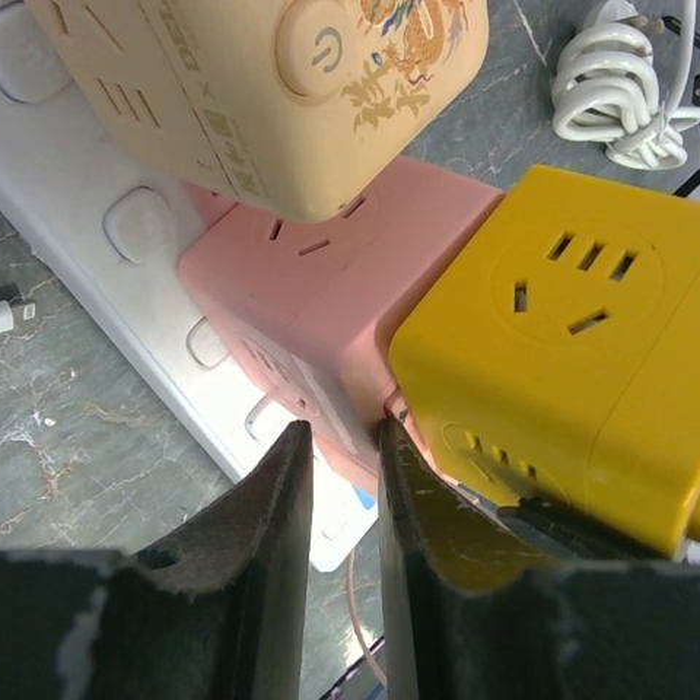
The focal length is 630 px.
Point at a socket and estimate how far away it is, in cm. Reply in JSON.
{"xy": [589, 343], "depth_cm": 11.3}
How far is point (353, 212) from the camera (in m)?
0.15
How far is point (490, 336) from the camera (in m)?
0.12
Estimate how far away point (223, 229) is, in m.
0.16
